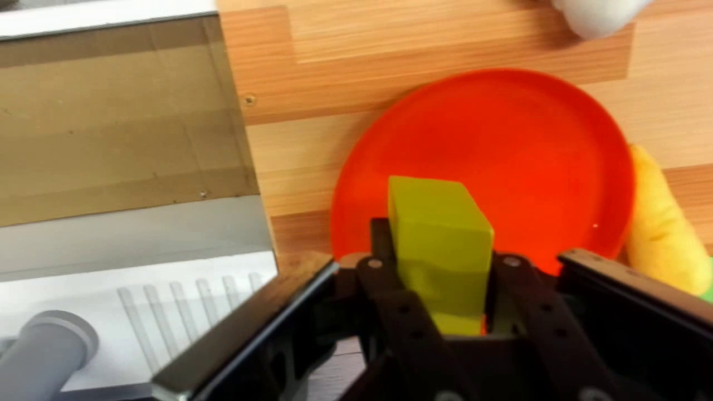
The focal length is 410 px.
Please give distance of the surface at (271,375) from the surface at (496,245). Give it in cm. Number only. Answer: 22.1
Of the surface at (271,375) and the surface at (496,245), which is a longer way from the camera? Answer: surface at (496,245)
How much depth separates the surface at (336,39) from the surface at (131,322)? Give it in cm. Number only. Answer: 9.2
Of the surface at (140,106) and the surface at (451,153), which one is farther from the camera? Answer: surface at (140,106)
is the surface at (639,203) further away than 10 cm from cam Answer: Yes
